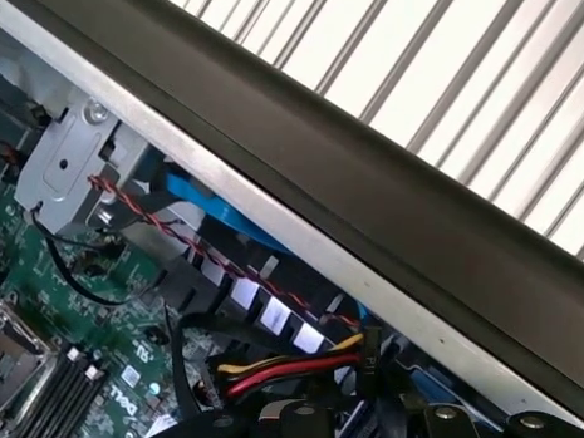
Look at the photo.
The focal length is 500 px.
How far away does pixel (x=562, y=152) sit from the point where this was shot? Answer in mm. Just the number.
298
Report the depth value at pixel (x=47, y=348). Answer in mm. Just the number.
386
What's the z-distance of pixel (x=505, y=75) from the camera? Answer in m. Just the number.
0.315
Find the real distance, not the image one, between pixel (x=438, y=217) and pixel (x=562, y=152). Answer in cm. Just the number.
19.8
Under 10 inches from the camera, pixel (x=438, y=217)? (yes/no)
yes
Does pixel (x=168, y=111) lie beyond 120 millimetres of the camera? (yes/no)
yes
